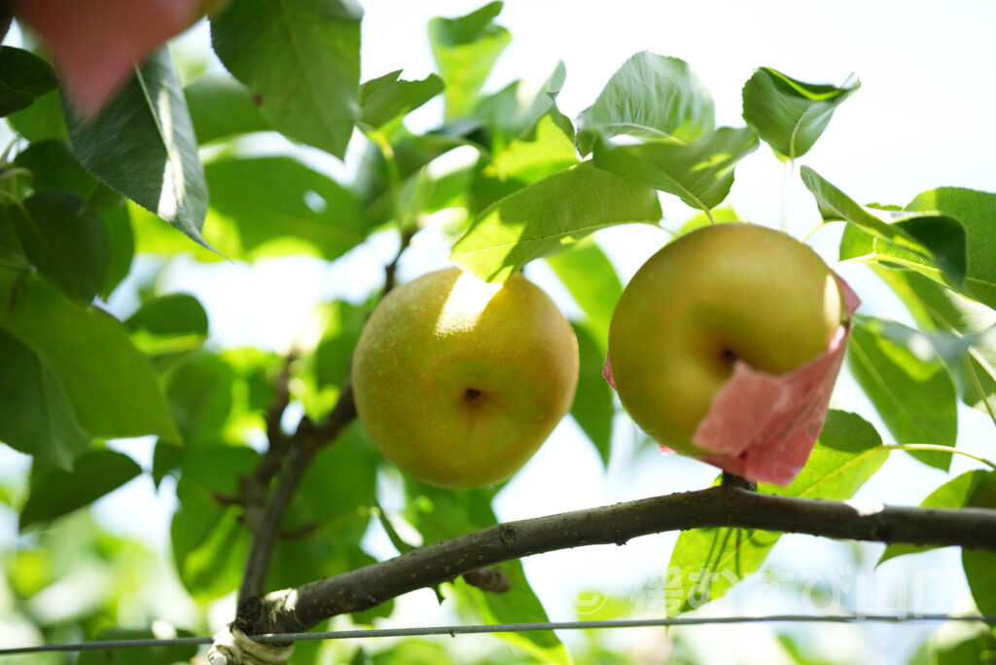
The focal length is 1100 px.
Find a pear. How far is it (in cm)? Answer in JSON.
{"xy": [464, 377], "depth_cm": 45.4}
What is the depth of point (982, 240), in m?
0.405
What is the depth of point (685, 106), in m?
0.430
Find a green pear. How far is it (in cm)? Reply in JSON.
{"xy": [716, 323], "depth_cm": 35.9}
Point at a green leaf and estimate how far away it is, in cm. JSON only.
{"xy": [751, 547], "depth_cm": 45.9}
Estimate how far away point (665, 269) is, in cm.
37.3
